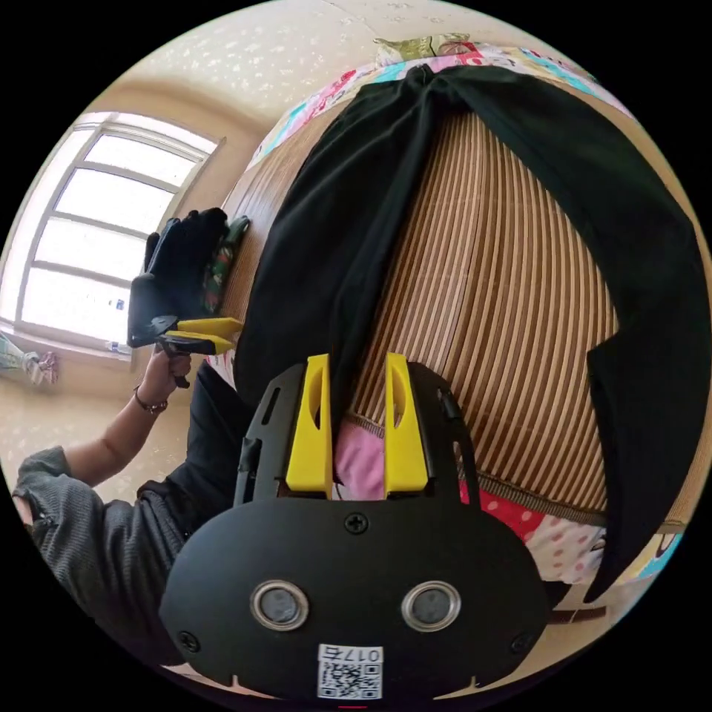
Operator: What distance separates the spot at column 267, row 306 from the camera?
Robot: 33.9 cm.
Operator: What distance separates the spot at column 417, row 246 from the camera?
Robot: 22.5 cm.
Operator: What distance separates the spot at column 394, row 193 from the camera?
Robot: 22.2 cm.
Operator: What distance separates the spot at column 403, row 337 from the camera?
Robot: 22.5 cm.
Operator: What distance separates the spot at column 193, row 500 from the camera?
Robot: 37.8 cm.
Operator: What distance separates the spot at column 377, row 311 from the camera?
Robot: 24.7 cm.
